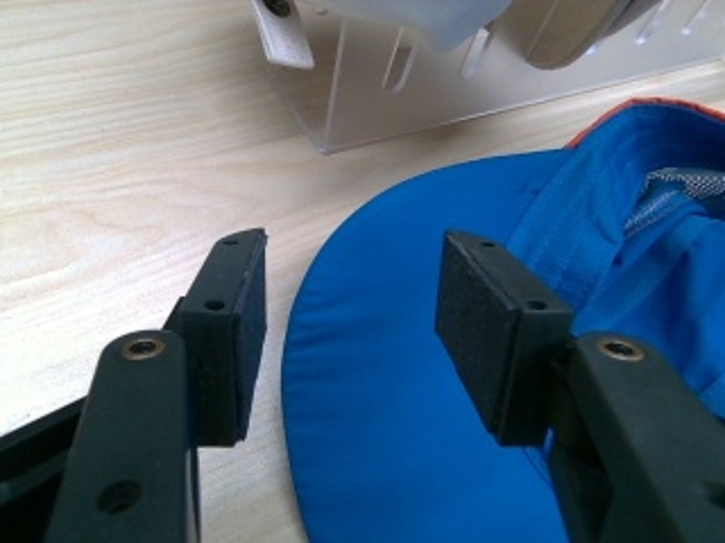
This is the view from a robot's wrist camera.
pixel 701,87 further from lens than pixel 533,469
yep

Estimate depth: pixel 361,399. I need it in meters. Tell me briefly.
Estimated at 0.153 m.

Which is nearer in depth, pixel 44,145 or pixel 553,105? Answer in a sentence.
The closer one is pixel 44,145.

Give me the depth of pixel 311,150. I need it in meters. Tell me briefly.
About 0.216 m.

